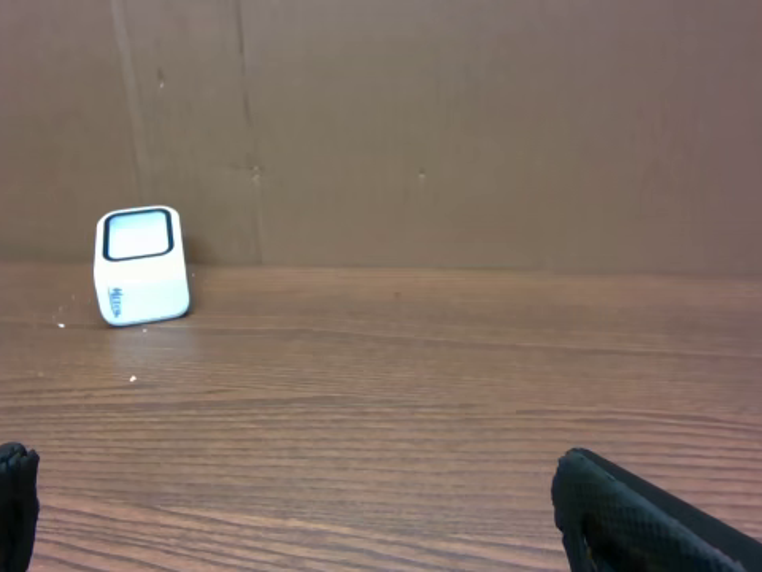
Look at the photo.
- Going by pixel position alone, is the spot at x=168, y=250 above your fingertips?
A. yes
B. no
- A.
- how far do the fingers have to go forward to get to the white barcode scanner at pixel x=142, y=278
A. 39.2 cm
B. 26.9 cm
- A.
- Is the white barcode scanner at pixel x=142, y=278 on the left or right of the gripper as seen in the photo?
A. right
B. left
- B.
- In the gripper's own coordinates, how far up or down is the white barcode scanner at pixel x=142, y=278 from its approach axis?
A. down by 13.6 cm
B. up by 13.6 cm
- A.
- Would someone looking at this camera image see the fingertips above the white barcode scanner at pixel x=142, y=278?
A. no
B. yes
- A.
